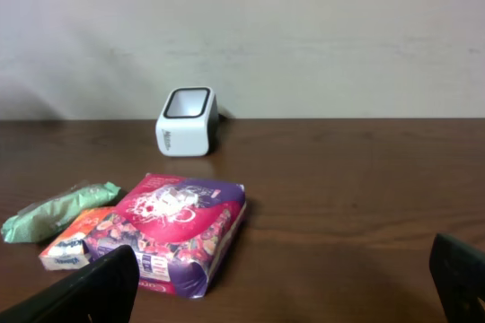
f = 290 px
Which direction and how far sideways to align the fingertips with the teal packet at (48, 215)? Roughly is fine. Left 26 centimetres.
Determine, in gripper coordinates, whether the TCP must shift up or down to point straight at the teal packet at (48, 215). Down.
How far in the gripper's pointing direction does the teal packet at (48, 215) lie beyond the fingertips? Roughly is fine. Around 20 centimetres.
